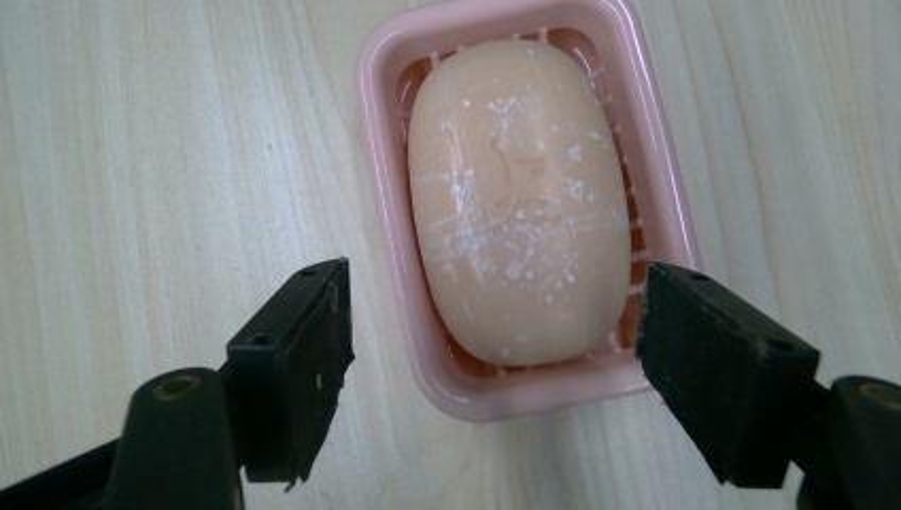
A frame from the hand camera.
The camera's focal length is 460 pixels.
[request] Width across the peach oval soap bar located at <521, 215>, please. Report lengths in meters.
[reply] approximately 0.057 m
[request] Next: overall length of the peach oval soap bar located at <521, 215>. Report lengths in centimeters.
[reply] approximately 8.8 cm
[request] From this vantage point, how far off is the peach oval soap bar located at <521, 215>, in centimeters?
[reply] approximately 11.9 cm
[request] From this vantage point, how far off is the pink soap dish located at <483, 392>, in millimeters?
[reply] approximately 129 mm
